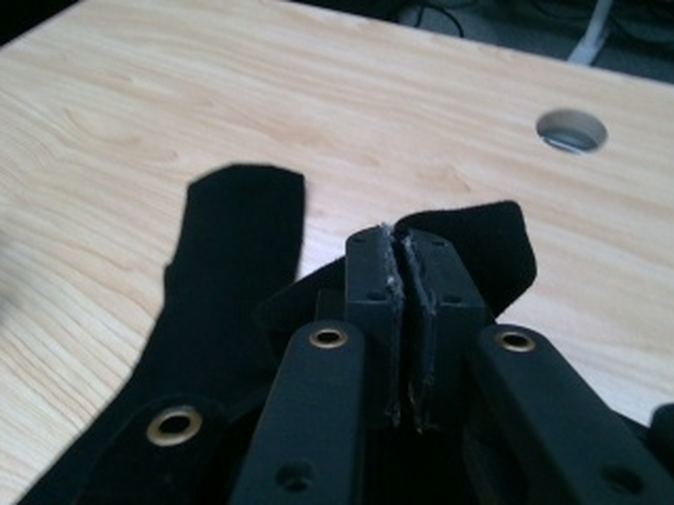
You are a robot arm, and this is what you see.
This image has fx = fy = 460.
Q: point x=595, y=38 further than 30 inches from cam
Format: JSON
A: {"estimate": true}
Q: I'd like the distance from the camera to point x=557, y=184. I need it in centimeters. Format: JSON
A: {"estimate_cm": 30.0}
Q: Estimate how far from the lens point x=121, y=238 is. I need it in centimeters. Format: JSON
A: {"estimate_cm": 31.4}
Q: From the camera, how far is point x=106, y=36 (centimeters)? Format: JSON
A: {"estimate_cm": 48.5}
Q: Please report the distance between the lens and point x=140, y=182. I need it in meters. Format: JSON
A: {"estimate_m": 0.345}
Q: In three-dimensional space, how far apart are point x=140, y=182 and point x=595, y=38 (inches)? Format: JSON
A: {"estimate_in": 59.4}
